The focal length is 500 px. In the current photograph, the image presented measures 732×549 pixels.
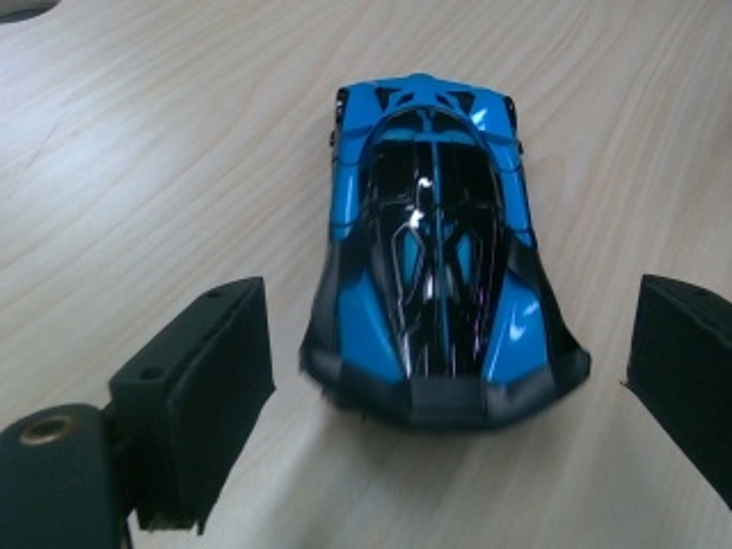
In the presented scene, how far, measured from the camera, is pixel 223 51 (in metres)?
0.240

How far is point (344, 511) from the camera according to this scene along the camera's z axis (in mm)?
126

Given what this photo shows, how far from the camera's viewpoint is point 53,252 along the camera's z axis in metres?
0.172

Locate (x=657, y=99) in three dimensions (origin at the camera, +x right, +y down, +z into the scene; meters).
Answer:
(0.139, -0.084, 0.226)

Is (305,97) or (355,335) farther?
(305,97)

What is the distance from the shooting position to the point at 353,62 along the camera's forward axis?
0.237 m

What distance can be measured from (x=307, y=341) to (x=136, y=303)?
66 millimetres

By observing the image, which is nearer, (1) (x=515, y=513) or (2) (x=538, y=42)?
(1) (x=515, y=513)

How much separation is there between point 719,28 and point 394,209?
0.255 metres

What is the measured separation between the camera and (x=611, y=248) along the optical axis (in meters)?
0.175

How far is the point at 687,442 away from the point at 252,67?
225 millimetres

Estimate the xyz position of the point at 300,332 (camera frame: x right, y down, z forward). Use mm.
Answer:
(-20, 18, 155)

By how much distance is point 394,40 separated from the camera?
24.9 centimetres

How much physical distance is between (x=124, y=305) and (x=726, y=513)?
0.602 feet

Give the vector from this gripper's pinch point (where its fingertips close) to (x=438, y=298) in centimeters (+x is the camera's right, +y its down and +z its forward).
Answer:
(0.1, -0.1, 1.7)

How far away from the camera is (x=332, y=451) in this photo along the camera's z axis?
13.5cm

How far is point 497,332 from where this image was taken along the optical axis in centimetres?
12.4

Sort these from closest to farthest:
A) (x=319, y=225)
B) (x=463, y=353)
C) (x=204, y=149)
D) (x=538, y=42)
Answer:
(x=463, y=353) → (x=319, y=225) → (x=204, y=149) → (x=538, y=42)

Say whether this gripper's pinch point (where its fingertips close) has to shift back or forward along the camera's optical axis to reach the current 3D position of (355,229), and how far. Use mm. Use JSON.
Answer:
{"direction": "forward", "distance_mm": 32}

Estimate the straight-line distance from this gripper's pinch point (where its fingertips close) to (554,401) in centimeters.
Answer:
3.6

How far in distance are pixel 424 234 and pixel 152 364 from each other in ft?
0.286

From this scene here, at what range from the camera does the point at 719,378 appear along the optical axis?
0.066m

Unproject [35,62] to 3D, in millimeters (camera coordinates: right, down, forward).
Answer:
(-147, -94, 232)

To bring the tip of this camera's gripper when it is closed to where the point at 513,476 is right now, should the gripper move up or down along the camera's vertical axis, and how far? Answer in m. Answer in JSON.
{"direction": "down", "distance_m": 0.047}

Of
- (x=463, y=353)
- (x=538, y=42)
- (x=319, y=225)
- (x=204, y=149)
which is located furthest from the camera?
(x=538, y=42)

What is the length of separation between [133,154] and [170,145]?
1.4cm

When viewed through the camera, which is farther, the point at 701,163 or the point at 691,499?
the point at 701,163
